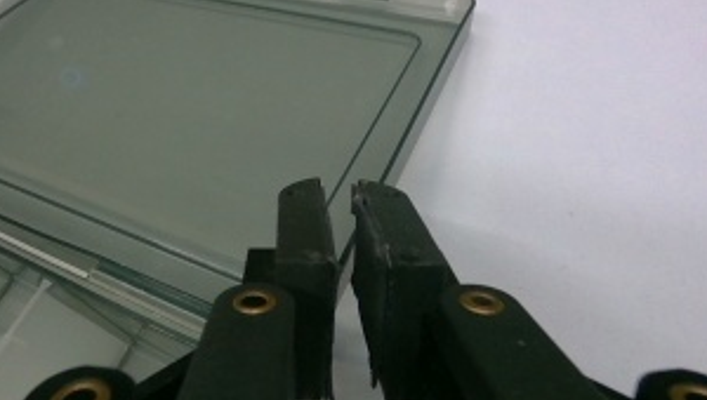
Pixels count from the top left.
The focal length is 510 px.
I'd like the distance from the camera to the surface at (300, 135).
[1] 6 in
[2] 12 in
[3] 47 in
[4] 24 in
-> 1
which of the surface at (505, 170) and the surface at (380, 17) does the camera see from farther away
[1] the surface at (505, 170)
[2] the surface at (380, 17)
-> 2
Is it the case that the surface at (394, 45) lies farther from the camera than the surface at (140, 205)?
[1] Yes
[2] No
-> 1
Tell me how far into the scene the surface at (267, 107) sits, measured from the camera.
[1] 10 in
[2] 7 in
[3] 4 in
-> 2
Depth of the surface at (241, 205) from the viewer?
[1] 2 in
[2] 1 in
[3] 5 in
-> 3
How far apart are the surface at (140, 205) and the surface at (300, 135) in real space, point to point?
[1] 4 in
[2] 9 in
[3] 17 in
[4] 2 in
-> 4
